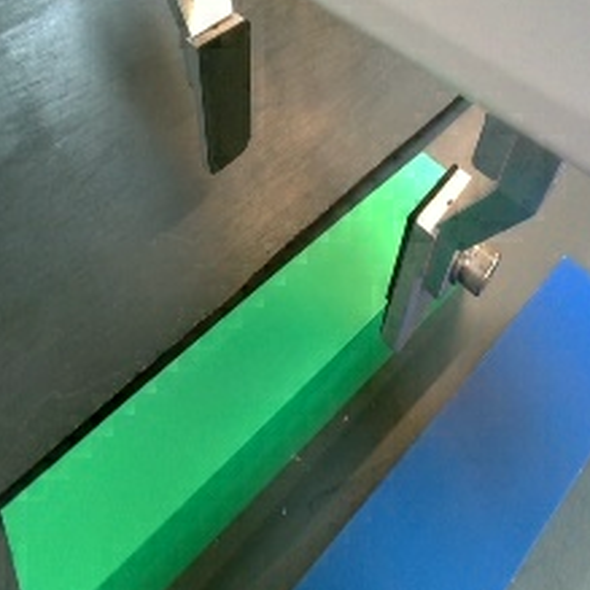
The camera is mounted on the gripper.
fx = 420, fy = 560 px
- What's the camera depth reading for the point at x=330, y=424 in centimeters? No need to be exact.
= 18
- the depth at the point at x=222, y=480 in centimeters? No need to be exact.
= 14
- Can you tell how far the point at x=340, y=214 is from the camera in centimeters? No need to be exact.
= 23
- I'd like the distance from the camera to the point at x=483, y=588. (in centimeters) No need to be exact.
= 11
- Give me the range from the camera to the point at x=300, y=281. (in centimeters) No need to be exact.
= 17
